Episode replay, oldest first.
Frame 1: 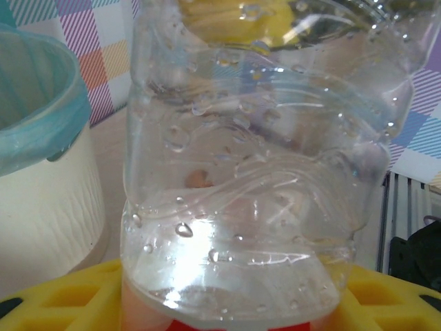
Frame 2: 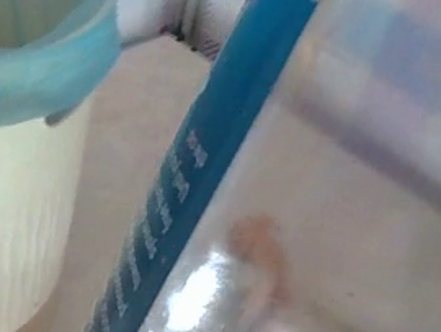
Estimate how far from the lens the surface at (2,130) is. 30.9 cm.
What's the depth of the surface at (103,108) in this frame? 77.2 cm.
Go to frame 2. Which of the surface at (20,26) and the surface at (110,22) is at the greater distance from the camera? The surface at (20,26).
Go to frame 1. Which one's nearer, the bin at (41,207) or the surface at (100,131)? The bin at (41,207).
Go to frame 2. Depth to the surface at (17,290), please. 42.8 cm.
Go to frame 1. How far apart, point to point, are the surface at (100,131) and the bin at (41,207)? 45.6 cm.
